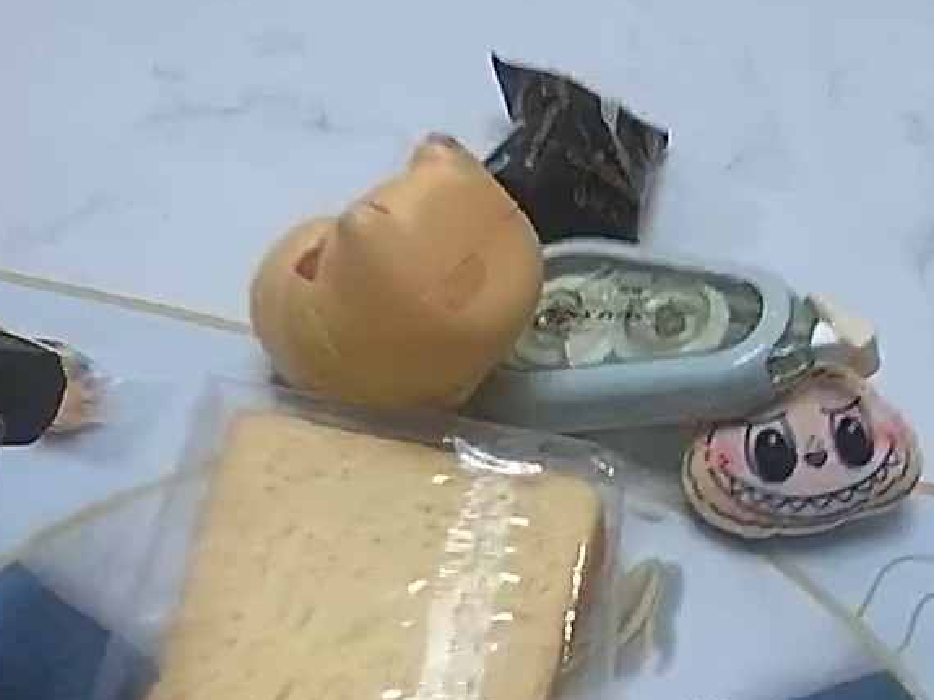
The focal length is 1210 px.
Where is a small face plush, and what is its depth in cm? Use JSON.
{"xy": [832, 455], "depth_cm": 24.3}
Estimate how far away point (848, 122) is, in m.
0.363
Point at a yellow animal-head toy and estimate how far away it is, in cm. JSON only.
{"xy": [389, 302], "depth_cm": 23.0}
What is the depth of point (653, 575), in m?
0.255
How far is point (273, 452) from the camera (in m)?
0.251
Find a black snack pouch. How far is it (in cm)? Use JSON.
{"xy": [579, 163], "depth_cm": 30.1}
